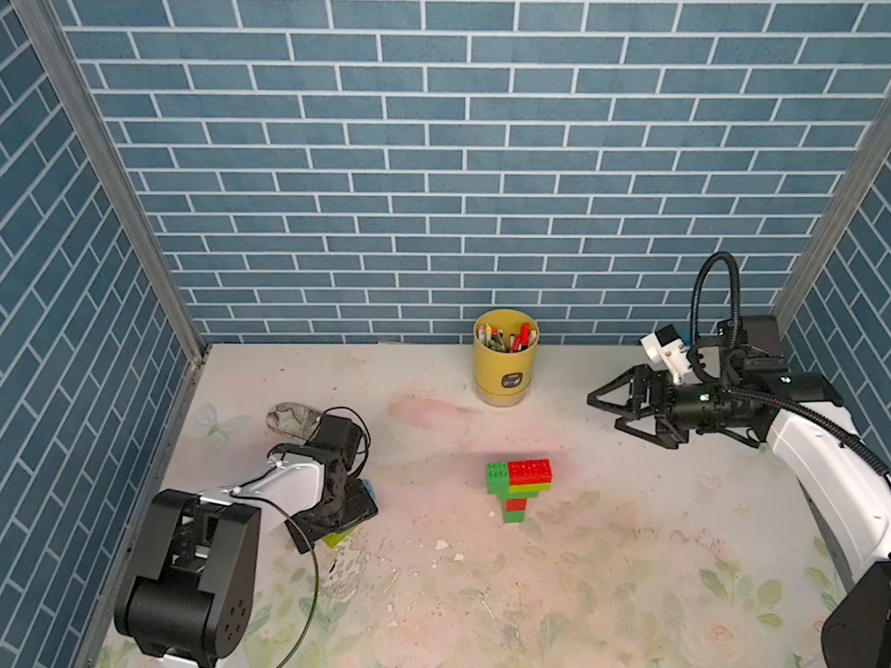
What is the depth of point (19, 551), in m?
0.764
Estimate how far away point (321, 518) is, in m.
0.830
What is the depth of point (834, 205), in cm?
100.4
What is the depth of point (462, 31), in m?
0.812
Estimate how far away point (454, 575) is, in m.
0.927
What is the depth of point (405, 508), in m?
1.003
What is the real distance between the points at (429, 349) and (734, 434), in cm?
69.1
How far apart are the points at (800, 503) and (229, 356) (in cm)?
110.8
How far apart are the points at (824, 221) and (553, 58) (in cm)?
56.9
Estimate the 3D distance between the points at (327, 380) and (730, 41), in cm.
86.5
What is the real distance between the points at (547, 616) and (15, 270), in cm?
85.6
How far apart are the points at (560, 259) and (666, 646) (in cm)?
67.1
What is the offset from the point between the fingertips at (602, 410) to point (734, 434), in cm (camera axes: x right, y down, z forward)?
12.0, 2.6, -12.5
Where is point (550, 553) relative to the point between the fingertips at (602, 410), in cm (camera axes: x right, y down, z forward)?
-4.9, 23.0, 14.1
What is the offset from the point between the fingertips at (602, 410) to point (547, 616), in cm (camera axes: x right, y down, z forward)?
-6.3, 30.7, 7.6
